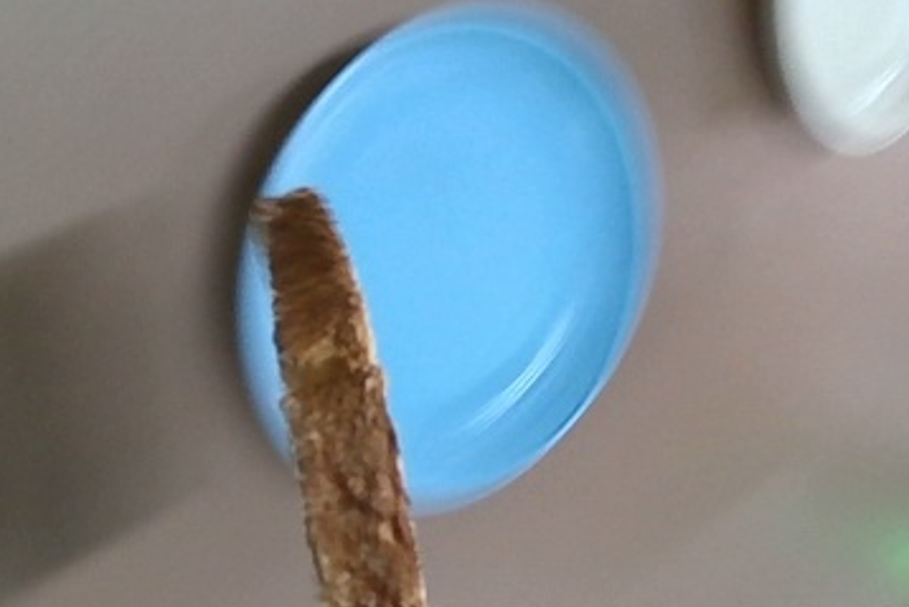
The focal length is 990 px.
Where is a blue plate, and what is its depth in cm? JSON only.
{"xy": [498, 234], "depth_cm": 42.4}
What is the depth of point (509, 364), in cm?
44.3
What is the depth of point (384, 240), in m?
0.390
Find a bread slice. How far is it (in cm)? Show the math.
Location: (344, 440)
Edge pixels: (292, 446), (395, 429)
Size in pixels = sqrt((395 - 292)^2 + (446 - 429)^2) = 104 px
Real size ≈ 1.5 cm
Depth = focal length * real size / size in pixels = 990 * 1.5 / 104 = 14.3 cm
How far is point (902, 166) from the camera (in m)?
0.626
